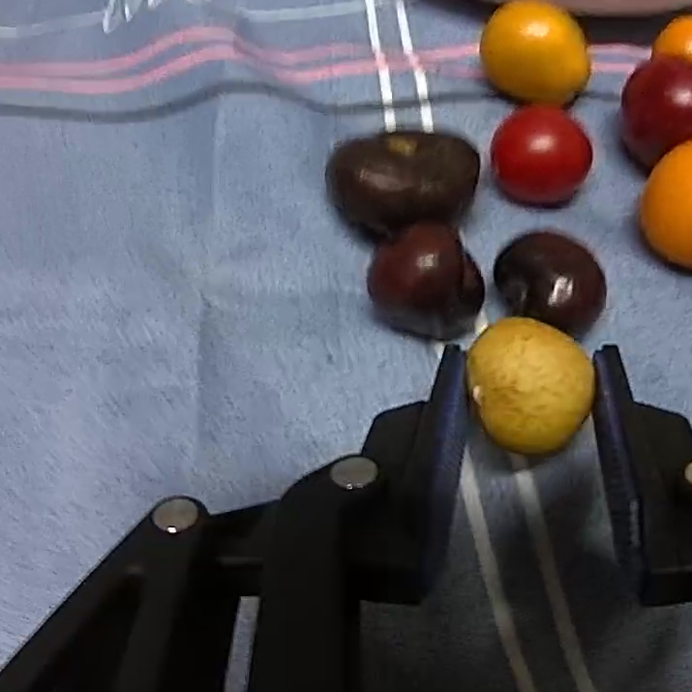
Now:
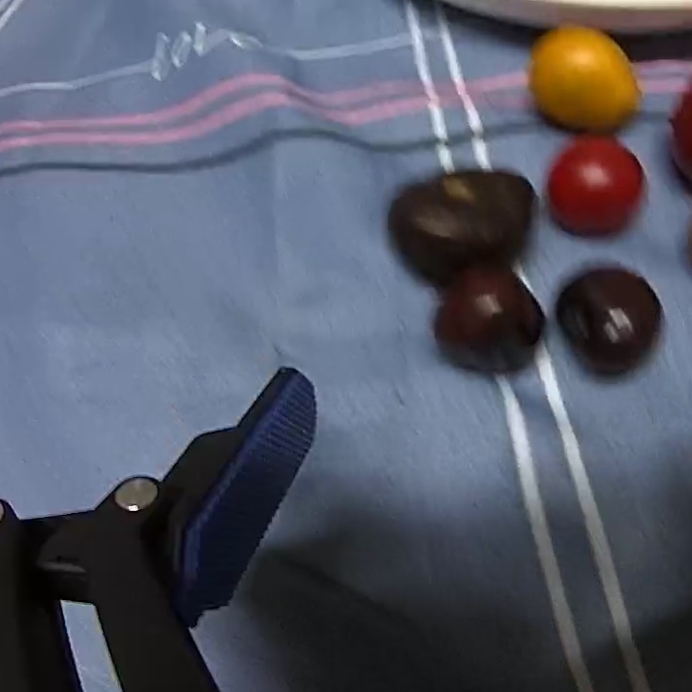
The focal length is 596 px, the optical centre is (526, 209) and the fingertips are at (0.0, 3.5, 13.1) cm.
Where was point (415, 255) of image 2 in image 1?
[353, 211]
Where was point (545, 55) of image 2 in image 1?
[497, 25]
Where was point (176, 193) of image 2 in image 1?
[116, 141]
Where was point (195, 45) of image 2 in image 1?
out of view
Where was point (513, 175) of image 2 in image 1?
[458, 138]
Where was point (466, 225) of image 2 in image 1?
[406, 179]
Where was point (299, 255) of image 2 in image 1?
[234, 206]
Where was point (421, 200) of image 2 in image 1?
[362, 155]
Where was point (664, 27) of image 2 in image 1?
[619, 10]
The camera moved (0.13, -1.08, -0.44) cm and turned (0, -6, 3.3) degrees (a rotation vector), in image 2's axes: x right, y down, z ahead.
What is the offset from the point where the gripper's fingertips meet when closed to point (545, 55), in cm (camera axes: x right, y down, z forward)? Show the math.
Same point in image 1: (497, 25)
Lens distortion: too large to triangulate
Estimated depth ≈ 21.0 cm
Right of the camera = (x - centre x) · depth / focal length = (545 - 526) · 21.0 / 596 = 0.7 cm
Down from the camera = (y - centre y) · depth / focal length = (55 - 209) · 21.0 / 596 = -5.4 cm
Offset = (right, down, depth) - fingertips = (0.7, -5.4, 21.0) - (0.0, 3.5, 13.1) = (0.7, -8.9, 7.9) cm
Between the fingers? no
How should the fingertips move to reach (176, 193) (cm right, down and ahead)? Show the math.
Same point in image 1: (116, 141)
Lens distortion: too large to triangulate
Estimated depth ≈ 19.5 cm
Right of the camera ≈ -13.1 cm
Down from the camera ≈ -0.6 cm
Offset = (right, down, depth) - fingertips = (-13.1, -0.6, 19.5) - (0.0, 3.5, 13.1) = (-13.1, -4.1, 6.4) cm
Between the fingers? no
